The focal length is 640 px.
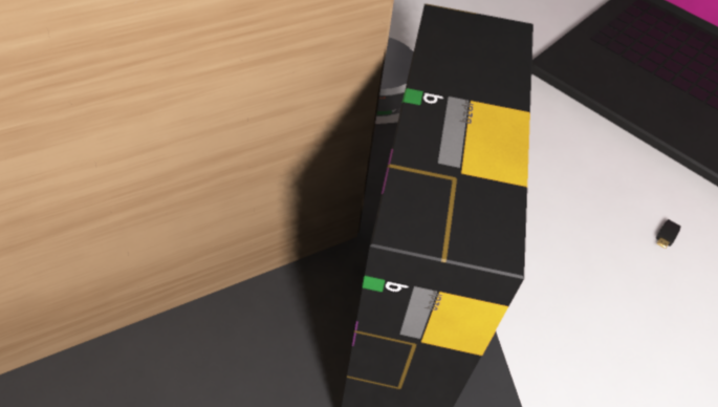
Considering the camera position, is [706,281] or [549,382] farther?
[706,281]

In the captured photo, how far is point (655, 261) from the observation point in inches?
20.56

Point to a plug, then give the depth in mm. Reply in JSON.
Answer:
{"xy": [668, 234], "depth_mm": 532}

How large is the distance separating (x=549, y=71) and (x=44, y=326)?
50.5 centimetres

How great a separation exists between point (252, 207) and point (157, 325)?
0.380 feet

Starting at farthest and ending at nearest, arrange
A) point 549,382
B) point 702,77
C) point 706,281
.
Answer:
point 702,77 → point 706,281 → point 549,382

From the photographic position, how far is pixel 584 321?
0.482 metres

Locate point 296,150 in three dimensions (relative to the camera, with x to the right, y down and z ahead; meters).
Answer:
(-0.039, -0.033, 0.392)

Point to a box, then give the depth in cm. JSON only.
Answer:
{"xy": [443, 226], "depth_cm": 25.8}

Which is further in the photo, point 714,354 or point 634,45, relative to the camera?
point 634,45

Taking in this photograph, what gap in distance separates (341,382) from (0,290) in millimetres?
217

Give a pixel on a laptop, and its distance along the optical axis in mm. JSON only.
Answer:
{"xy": [700, 66], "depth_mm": 666}

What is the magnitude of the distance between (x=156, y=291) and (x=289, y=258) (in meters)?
0.101

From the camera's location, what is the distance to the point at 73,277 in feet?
1.249

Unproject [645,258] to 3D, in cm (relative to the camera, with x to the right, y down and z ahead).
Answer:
(23.4, 4.5, 52.3)

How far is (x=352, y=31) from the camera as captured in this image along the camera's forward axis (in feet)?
1.116

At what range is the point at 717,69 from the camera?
66.5cm

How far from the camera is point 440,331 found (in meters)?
0.292

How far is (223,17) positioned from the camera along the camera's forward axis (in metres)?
0.294

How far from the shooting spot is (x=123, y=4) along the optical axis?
0.871ft
